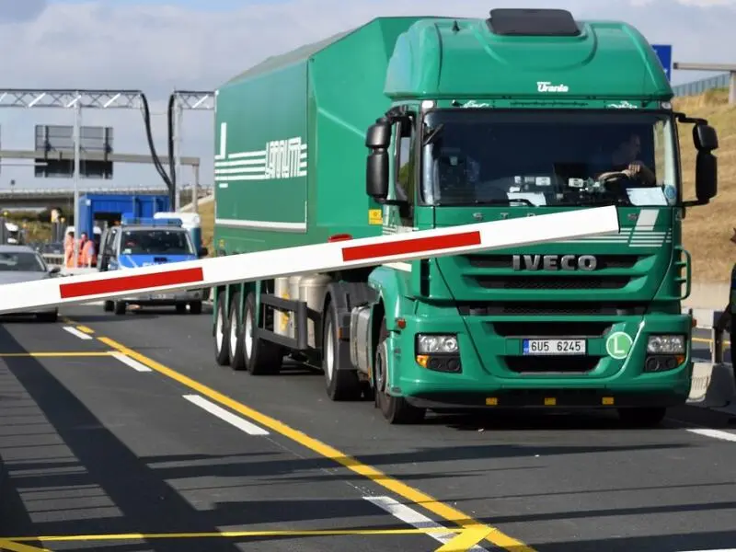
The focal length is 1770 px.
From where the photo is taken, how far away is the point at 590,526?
9.52 m

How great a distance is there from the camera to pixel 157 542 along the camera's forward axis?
899 centimetres

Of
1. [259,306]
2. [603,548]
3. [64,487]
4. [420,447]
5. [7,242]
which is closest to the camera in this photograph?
[603,548]

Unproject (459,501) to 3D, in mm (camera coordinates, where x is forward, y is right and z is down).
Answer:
(10469, 540, 1333)

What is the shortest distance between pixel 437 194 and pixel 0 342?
50.0ft

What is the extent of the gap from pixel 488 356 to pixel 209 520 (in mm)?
4744

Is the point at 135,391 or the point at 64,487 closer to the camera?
the point at 64,487

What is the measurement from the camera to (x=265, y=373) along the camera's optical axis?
68.8 feet

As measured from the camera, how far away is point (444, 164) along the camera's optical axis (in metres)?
13.9

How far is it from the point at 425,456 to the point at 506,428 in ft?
7.59

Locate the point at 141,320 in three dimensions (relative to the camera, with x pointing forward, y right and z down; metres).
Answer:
(35.22, -4.50, 0.89)

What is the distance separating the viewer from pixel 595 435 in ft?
47.0

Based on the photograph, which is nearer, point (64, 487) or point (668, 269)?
point (64, 487)

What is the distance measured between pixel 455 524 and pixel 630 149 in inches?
210

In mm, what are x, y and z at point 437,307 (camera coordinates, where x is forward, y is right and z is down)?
(14086, 551, 252)

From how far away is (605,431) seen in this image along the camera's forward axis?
48.3 feet

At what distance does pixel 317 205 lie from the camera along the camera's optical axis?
56.9 feet

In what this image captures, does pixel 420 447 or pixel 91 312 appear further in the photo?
pixel 91 312

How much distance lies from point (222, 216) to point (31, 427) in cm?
914

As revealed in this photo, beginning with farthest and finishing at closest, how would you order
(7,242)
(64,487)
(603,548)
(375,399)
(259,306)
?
(7,242) → (259,306) → (375,399) → (64,487) → (603,548)

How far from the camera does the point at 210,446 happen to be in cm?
1338

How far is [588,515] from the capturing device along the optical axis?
9.91m

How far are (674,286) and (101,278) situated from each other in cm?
764
